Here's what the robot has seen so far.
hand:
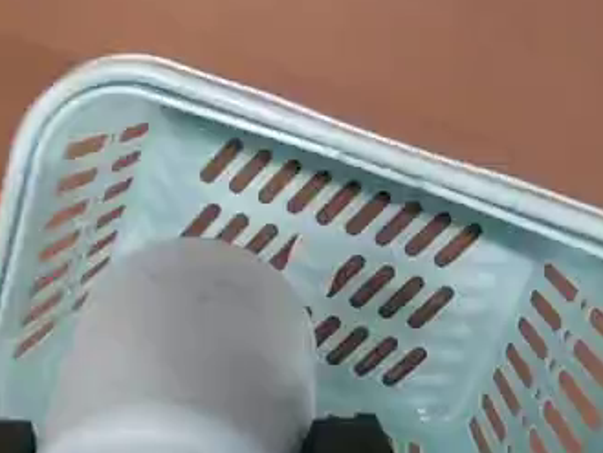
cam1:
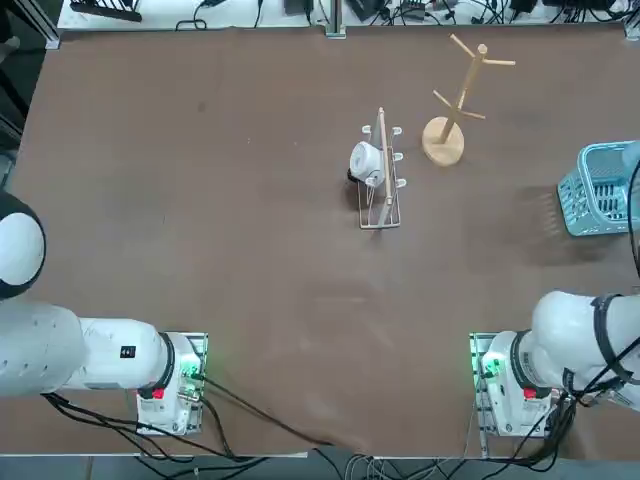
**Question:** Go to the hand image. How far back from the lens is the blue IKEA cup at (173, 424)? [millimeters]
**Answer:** 114

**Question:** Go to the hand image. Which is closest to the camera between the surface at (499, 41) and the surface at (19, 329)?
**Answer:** surface at (19, 329)

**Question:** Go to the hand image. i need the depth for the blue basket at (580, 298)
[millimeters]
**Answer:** 359

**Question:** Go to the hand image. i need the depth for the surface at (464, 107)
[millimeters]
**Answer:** 406

